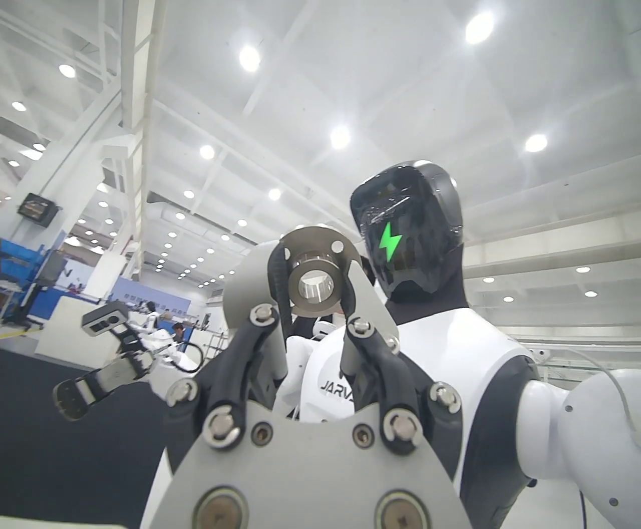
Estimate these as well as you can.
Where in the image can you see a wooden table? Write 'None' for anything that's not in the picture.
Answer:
None
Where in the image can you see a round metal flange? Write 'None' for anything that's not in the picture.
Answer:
(313, 260)
